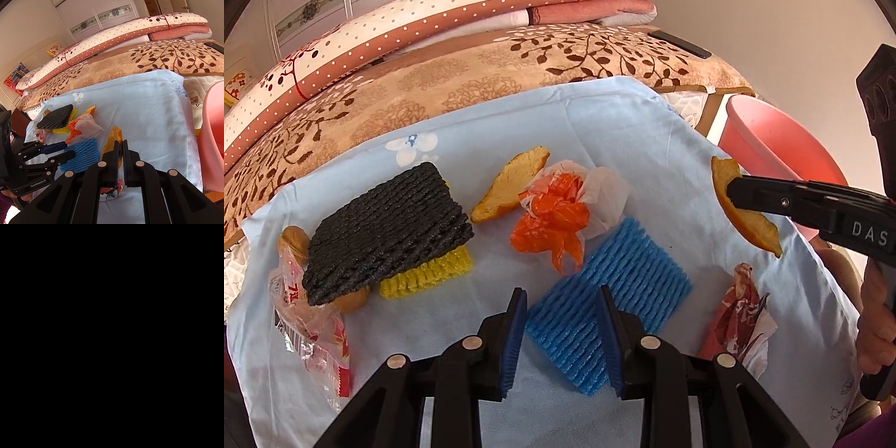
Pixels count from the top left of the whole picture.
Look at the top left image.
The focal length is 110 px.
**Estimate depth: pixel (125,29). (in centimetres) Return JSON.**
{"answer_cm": 39.1}

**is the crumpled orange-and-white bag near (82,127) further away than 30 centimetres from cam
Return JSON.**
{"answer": false}

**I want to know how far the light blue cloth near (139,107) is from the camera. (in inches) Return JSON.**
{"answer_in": 8.2}

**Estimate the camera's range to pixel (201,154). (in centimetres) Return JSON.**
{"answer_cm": 11.1}

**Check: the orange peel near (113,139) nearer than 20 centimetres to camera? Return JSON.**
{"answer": true}

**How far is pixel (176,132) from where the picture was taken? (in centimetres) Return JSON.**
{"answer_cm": 13.4}

